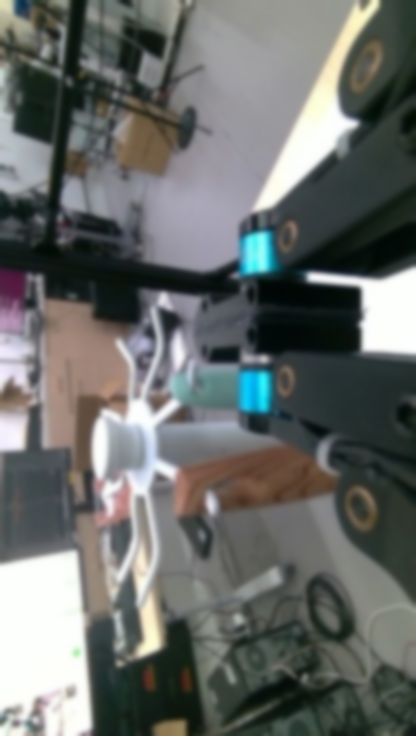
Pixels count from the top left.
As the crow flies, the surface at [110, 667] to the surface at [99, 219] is 13.1ft.
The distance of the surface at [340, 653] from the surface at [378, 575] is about 1.2ft.
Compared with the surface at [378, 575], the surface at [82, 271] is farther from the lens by 0.7ft.
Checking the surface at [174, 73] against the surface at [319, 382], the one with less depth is the surface at [319, 382].
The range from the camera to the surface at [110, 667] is 7.0ft.
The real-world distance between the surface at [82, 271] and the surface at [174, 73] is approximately 8.1ft.
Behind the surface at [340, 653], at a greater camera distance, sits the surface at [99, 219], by 9.3ft.
